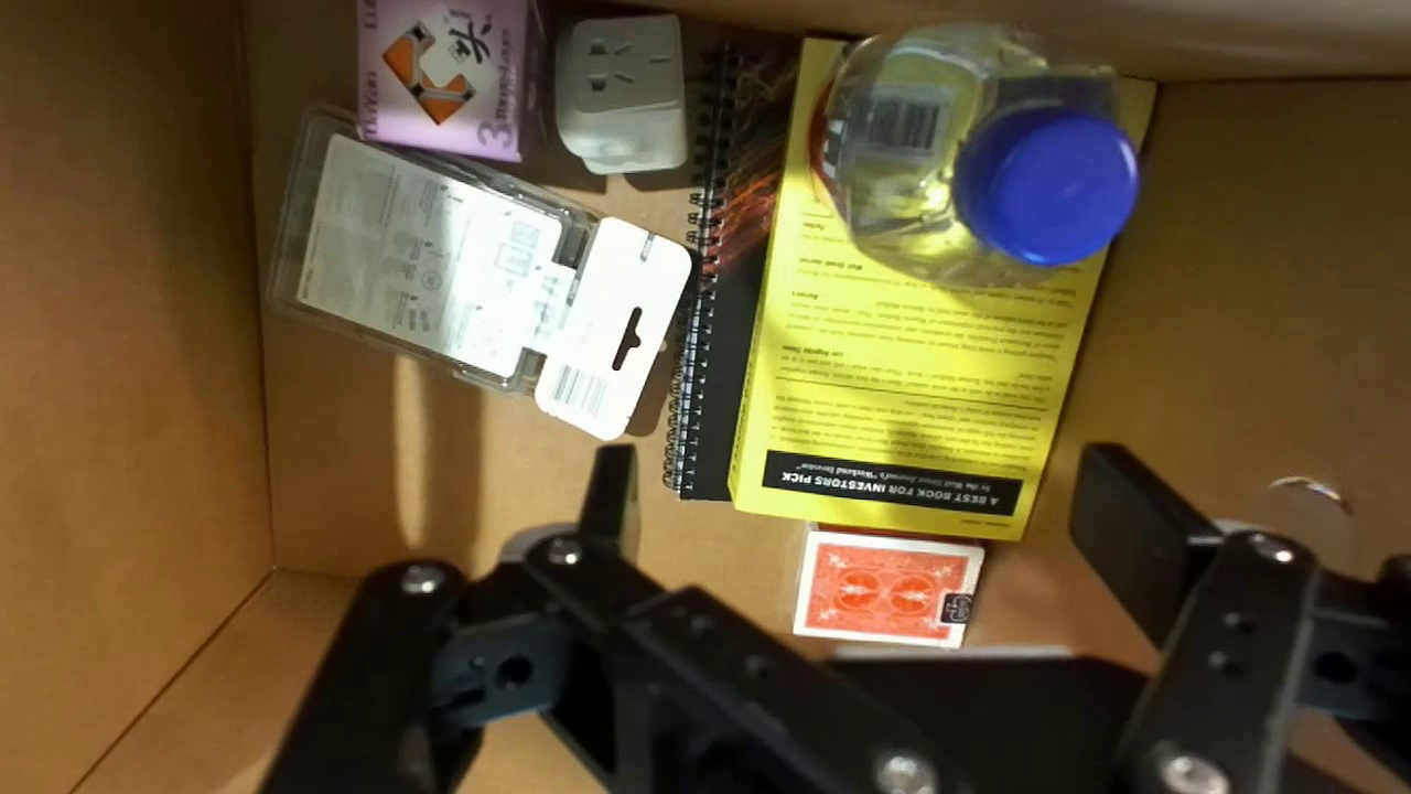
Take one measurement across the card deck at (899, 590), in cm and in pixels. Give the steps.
Real size: about 9.4 cm
Edges: (799, 581), (975, 598)
Size in pixels = sqrt((975 - 799)^2 + (598 - 581)^2) = 177 px
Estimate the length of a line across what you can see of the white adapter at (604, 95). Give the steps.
Real size: about 5.0 cm
Edges: (555, 99), (685, 91)
Size in pixels = sqrt((685 - 555)^2 + (99 - 91)^2) = 130 px
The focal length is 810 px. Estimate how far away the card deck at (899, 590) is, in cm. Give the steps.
Distance from the camera = focal length * real size / size in pixels = 810 * 9.4 / 177 = 43.0 cm
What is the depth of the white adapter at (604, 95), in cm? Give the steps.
Distance from the camera = focal length * real size / size in pixels = 810 * 5.0 / 130 = 31.2 cm
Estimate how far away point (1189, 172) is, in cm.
29.2
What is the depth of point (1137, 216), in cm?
32.5
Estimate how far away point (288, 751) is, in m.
0.080
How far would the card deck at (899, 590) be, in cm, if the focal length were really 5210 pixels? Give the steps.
Distance from the camera = focal length * real size / size in pixels = 5210 * 9.4 / 177 = 276.7 cm
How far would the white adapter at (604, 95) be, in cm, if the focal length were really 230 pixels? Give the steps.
Distance from the camera = focal length * real size / size in pixels = 230 * 5.0 / 130 = 8.8 cm
